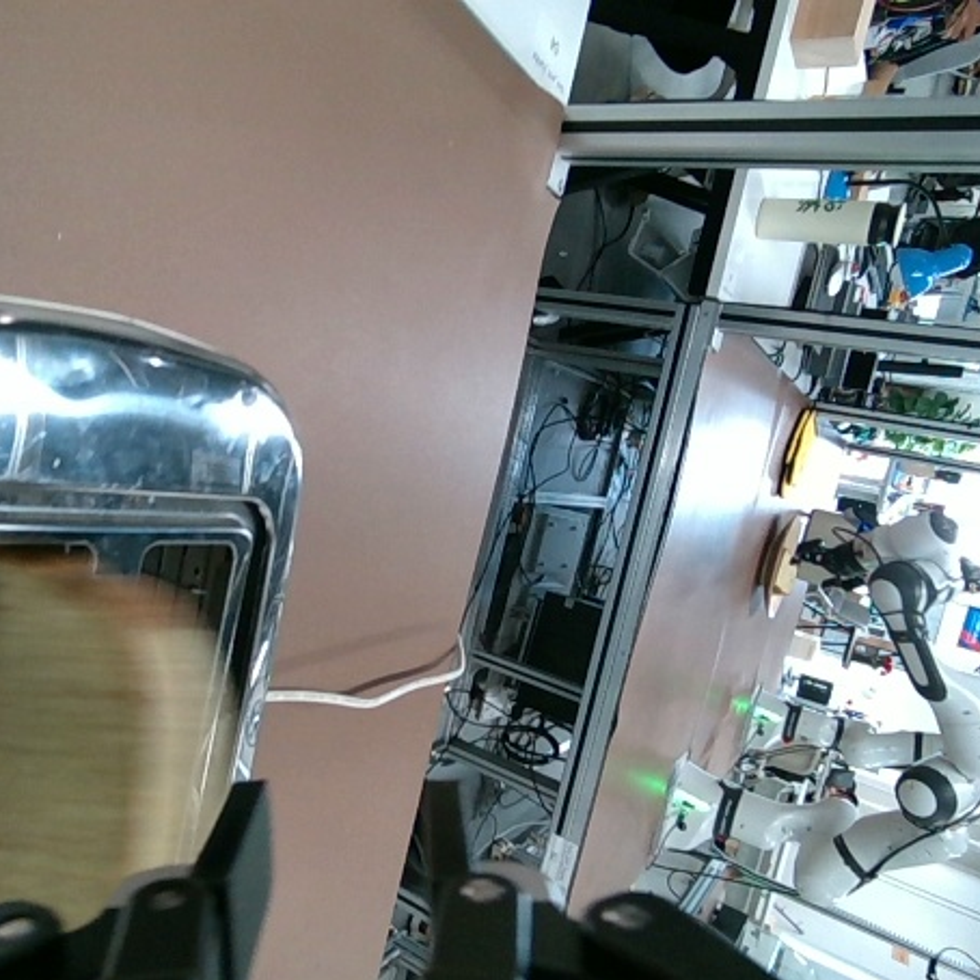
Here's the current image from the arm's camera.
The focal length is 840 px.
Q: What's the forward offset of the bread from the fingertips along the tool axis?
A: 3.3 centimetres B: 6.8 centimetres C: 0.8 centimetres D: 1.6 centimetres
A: A
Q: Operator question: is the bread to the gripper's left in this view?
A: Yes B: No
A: A
